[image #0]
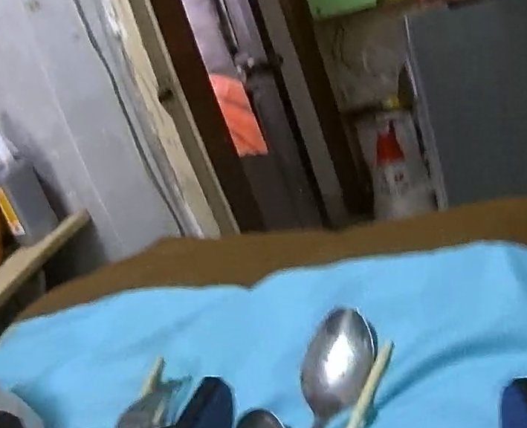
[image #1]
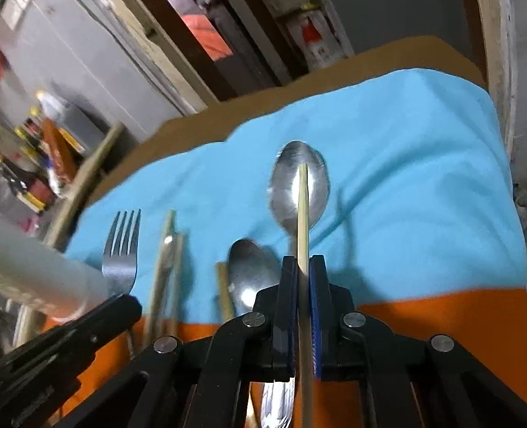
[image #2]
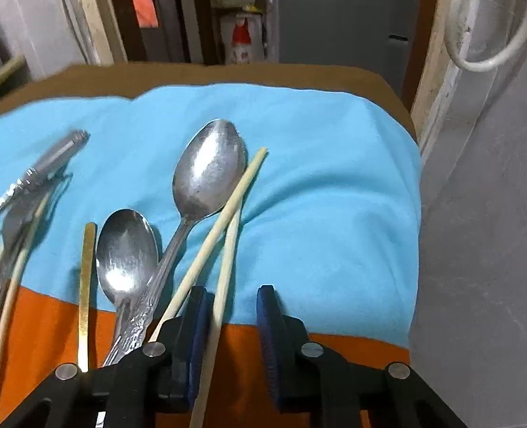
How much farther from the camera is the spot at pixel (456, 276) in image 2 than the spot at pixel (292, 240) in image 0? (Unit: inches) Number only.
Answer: 8.8
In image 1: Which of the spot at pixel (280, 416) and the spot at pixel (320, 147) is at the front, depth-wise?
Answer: spot at pixel (280, 416)
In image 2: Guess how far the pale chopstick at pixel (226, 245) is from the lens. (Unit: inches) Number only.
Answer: 5.0
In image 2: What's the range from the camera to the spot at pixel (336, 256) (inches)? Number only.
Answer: 5.1
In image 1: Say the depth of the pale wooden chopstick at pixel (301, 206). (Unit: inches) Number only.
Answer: 5.7
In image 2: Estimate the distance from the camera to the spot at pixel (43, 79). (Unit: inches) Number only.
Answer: 9.3
